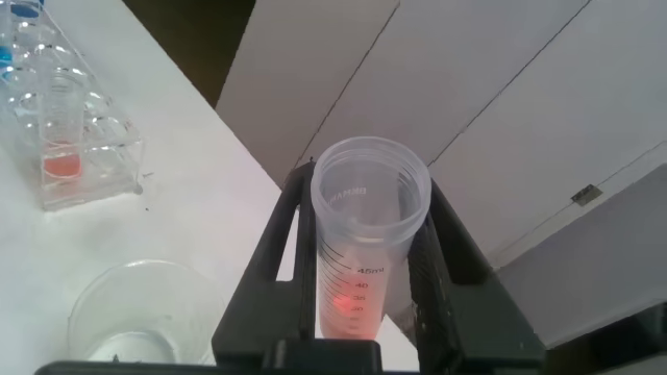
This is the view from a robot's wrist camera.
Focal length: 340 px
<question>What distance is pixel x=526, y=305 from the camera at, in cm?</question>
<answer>91.6 centimeters</answer>
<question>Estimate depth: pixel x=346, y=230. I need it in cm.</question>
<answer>9.4 centimeters</answer>
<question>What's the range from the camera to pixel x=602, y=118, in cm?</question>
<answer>66.0 centimeters</answer>
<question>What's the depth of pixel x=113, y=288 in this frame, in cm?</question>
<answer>19.9 centimeters</answer>
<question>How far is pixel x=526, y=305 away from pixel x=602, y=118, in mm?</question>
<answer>524 millimeters</answer>
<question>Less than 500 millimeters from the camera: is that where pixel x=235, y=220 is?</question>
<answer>Yep</answer>
